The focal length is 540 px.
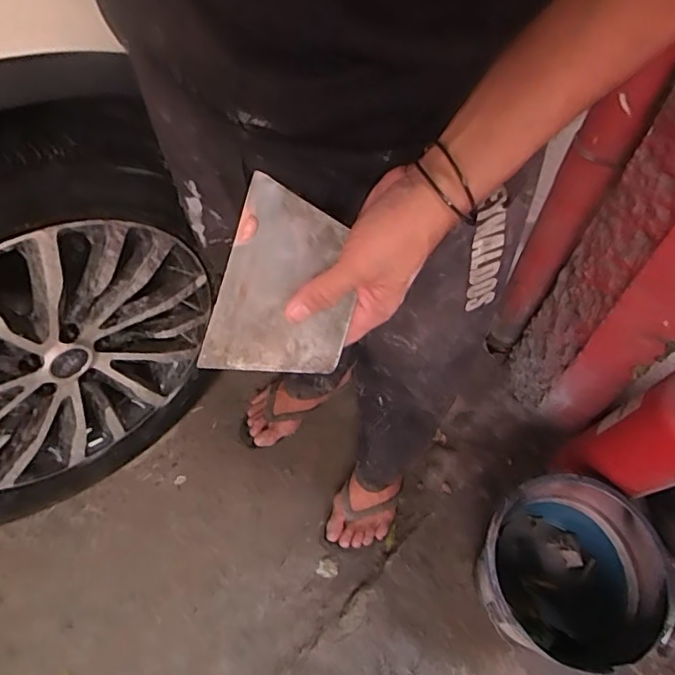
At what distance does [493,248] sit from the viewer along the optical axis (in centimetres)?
51.7

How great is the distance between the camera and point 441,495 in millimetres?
950

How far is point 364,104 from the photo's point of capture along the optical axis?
1.217 feet

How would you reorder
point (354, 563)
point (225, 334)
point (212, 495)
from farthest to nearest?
point (212, 495)
point (354, 563)
point (225, 334)

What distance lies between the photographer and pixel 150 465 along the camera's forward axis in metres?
1.055

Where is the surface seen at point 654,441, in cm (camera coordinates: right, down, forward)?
(37.8, 12.3, 61.7)

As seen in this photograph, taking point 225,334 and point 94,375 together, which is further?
point 94,375

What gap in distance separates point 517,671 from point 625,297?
556 millimetres

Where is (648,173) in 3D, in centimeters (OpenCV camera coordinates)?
(36.5, -19.1, 62.5)

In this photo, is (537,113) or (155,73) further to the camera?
(155,73)

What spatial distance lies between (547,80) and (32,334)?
2.293 ft

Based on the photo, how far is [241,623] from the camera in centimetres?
86.9

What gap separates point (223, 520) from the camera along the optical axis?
983 mm

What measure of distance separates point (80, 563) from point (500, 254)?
34.46 inches

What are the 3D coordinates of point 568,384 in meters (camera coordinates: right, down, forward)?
(0.377, 0.077, 0.859)

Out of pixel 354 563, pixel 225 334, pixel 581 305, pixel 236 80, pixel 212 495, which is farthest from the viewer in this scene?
pixel 212 495

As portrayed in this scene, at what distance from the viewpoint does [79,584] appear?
923mm

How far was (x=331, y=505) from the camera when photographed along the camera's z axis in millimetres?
973

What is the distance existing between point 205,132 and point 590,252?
0.545 metres

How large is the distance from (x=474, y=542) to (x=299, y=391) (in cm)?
42.3

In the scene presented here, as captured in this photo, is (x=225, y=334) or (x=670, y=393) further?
(x=670, y=393)

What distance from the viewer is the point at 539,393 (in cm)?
97.4

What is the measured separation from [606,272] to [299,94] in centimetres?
51.0
